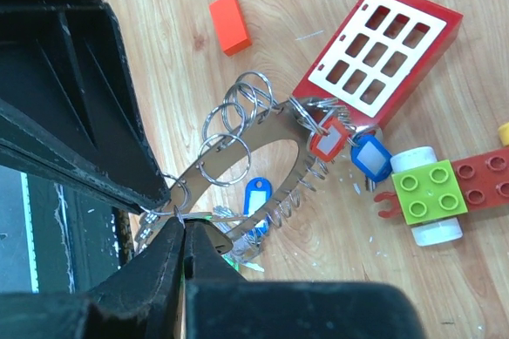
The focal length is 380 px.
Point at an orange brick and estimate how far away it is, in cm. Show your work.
Position in the image: (229, 24)
Edges: (215, 29), (244, 20)
Apparent size = √((244 − 215)² + (29 − 20)²) = 30 px
Real size ≈ 2.7 cm
Depth = focal length × real size / apparent size = 380 × 2.7 / 30 = 34.2 cm
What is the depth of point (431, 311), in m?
0.250
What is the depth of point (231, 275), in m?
0.089
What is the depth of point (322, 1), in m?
0.307
